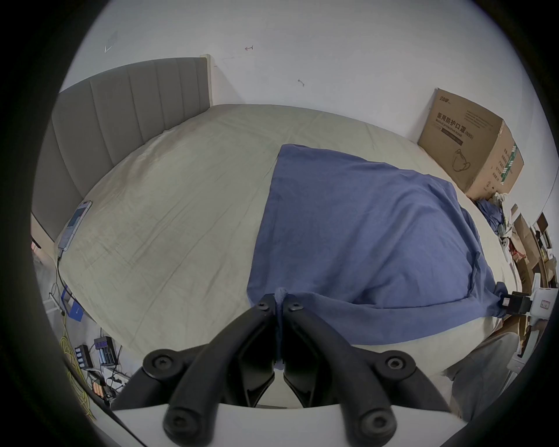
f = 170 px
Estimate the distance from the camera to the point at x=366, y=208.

274mm

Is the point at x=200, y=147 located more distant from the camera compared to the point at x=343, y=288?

yes

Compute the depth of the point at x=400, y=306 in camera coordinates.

155mm

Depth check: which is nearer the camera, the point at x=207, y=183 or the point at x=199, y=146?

the point at x=207, y=183

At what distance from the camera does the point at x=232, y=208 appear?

252mm

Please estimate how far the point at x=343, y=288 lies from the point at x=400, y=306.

85mm

